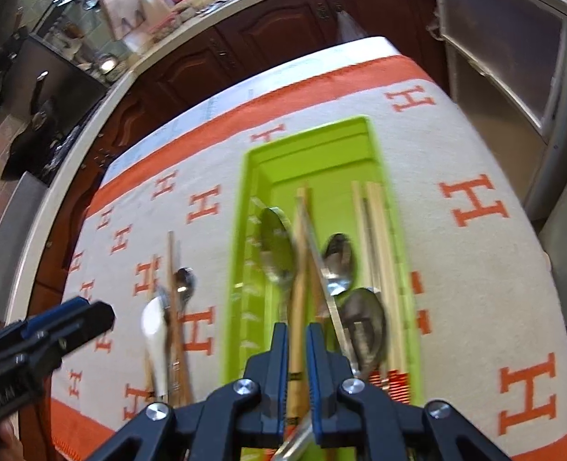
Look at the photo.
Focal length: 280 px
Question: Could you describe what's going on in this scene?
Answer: A dark gripper reaches over a table in what looks like a kitchen, where a divided tray holds spoons and chopsticks. More utensils lie on the patterned tablecloth to the left of the tray. Behind the table are a counter and dark wooden cabinets.

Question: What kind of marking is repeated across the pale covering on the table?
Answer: Orange H-like shapes

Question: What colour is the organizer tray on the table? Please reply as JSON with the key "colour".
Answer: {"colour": "lime green"}

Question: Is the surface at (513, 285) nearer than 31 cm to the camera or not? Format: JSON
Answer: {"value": true}

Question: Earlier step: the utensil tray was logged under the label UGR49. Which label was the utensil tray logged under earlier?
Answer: UGR49

